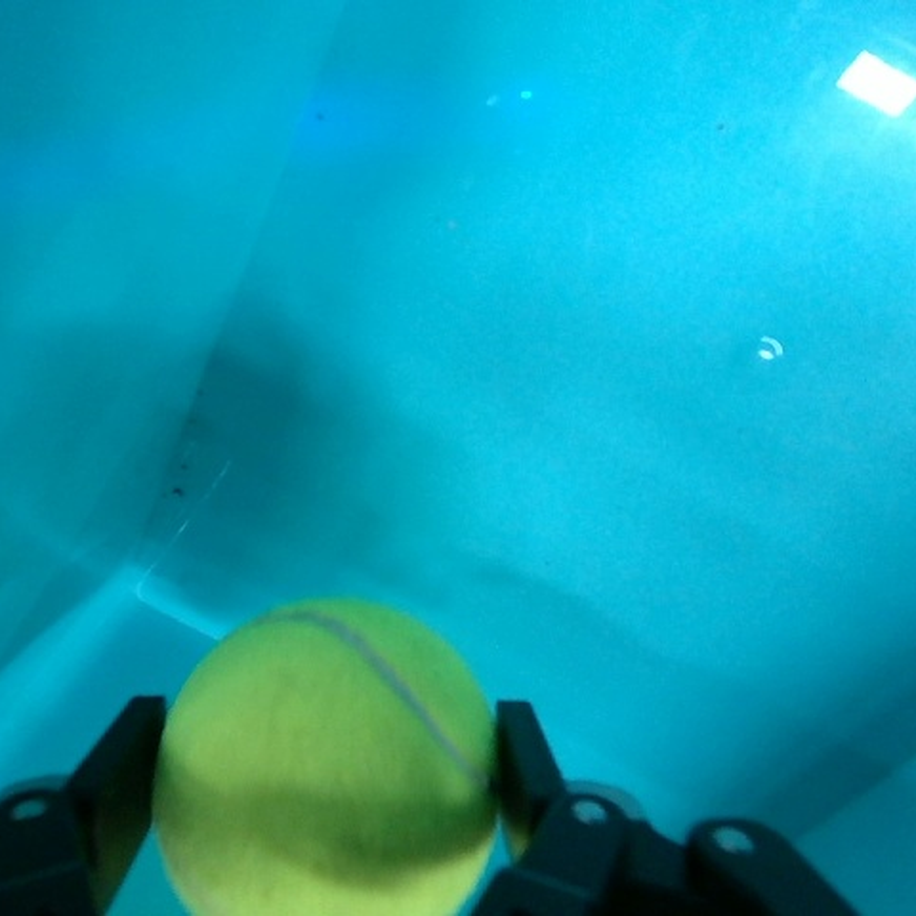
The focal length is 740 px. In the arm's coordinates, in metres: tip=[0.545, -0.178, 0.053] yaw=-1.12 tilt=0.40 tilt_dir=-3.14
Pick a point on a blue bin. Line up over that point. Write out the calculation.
Blue bin: at (556, 329)
Spot straight below the gripper: (377, 588)
Gap right in the picture ≈ 0.042 m
Gap up in the picture ≈ 0.077 m
Picture right, in the arm's axes = (cos(yaw), sin(yaw)) = (cos(-1.12), sin(-1.12)) = (0.436, -0.900)
Picture up, in the arm's axes = (-sin(yaw), cos(yaw)) = (0.900, 0.436)
Move = gap right · picture right + gap up · picture up = 0.042 · (0.436, -0.900) + 0.077 · (0.900, 0.436) = (0.088, -0.004) m
Goal = tip + move = (0.545, -0.178) + (0.088, -0.004) = (0.633, -0.182) m
Length of the move = √(0.088² + (-0.004)²) = 0.088 m
Lined up before the move (within 0.02 m)? 0.088 ≥ 0.02, so no
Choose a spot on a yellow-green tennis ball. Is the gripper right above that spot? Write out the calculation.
Yellow-green tennis ball: at (327, 754)
Spot straight below the gripper: (377, 588)
Gap right in the picture ≈ 0.005 m, after correcting for the viewing angle (in raw pixels, the point is left of the landing spot)
Gap up in the picture ≈ 0.022 m, after correcting for the viewing angle (in raw pixels, the point is below the landing spot)
Picture right, in the arm's axes = (cos(yaw), sin(yaw)) = (cos(-1.12), sin(-1.12)) = (0.436, -0.900)
Picture up, in the arm's axes = (-sin(yaw), cos(yaw)) = (0.900, 0.436)
Move = gap right · picture right + gap up · picture up = 0.005 · (0.436, -0.900) + 0.022 · (0.900, 0.436) = (0.022, 0.005) m
Goal = tip + move = (0.545, -0.178) + (0.022, 0.005) = (0.567, -0.173) m
Length of the move = √(0.022² + 0.005²) = 0.023 m
Lined up (within 0.02 m)? 0.023 ≥ 0.02, so no
